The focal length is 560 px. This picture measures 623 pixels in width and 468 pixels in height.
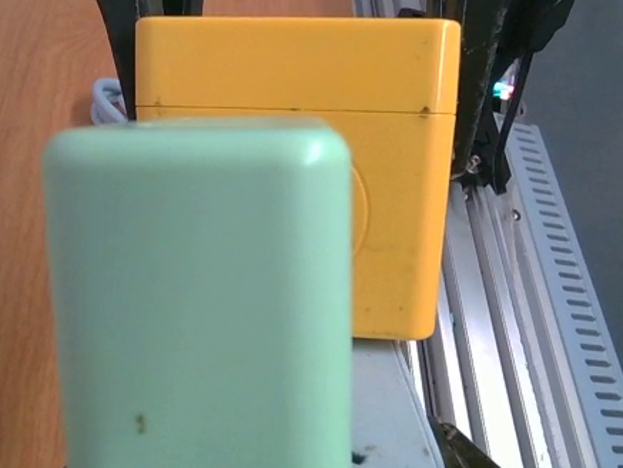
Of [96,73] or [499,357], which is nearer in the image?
[499,357]

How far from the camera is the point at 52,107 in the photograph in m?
0.357

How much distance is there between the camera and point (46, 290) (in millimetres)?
289

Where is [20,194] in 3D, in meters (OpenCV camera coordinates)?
(-0.169, -0.023, 0.315)

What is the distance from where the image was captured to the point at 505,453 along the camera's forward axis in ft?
1.036

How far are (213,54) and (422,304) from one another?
0.189 ft

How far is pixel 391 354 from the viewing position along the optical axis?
0.331 ft

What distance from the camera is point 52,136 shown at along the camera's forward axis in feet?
1.132

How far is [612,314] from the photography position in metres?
0.400

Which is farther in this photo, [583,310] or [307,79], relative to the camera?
[583,310]

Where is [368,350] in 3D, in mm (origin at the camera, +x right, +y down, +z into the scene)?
(10, 21, 102)

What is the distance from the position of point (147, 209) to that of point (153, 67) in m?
0.052

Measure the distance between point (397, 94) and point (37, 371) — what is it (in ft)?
0.797

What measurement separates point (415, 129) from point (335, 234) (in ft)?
0.146

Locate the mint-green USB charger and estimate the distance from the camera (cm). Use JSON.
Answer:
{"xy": [200, 331], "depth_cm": 5.7}

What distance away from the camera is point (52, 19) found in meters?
0.402

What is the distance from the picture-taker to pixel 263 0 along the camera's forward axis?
49.1cm

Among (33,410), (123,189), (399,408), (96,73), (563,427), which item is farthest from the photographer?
(96,73)
